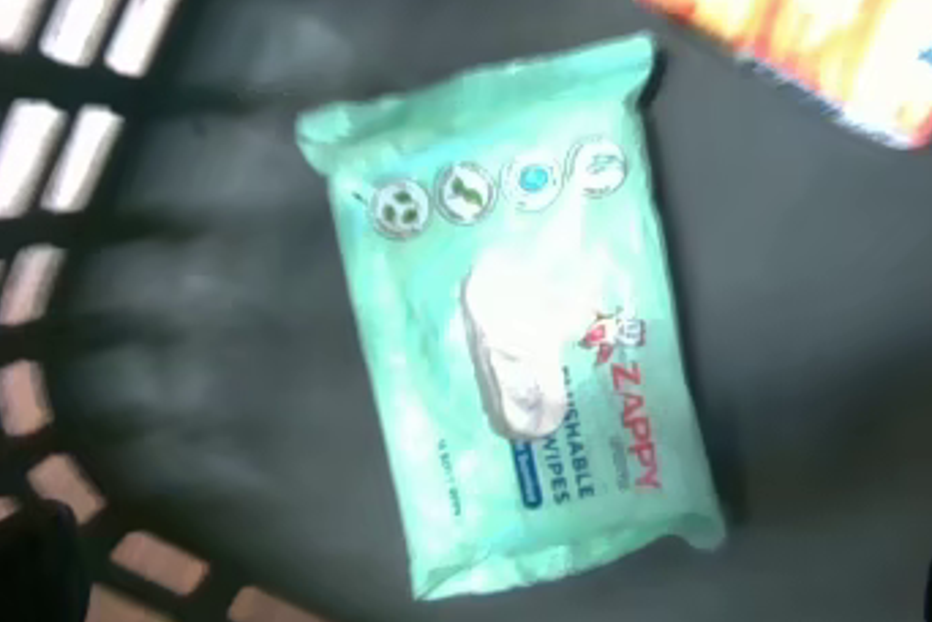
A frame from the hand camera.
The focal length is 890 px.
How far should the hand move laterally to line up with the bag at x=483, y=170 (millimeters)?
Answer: Left 3 mm.
